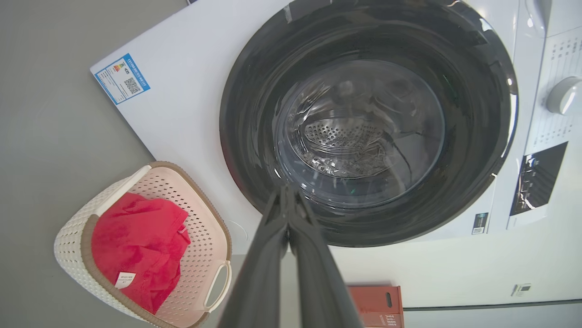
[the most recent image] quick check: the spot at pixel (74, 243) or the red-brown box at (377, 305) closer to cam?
the spot at pixel (74, 243)

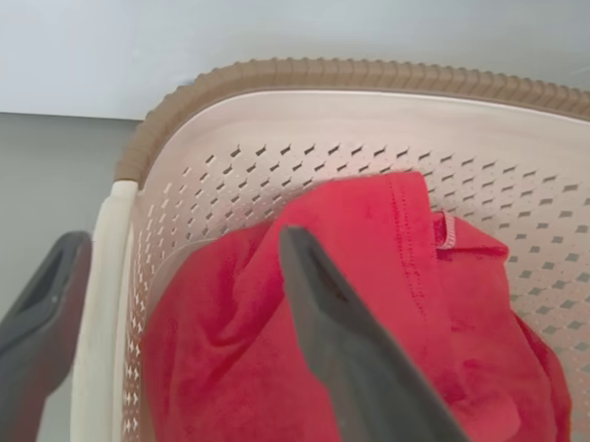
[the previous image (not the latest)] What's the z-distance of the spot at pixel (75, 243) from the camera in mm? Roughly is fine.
about 278 mm

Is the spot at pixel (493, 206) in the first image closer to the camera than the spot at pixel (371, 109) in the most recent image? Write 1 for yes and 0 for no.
0

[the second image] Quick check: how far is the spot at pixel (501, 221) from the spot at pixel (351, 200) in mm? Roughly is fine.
about 90 mm

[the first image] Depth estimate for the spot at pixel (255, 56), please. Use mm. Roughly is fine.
about 345 mm

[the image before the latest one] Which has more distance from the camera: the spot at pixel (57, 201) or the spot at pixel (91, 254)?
the spot at pixel (57, 201)

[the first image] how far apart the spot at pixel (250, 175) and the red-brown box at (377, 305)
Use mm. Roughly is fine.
about 1542 mm

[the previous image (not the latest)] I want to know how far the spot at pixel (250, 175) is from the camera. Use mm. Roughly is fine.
about 486 mm

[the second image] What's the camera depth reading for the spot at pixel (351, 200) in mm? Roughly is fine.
about 230 mm

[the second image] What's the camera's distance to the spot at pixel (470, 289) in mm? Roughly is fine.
about 252 mm

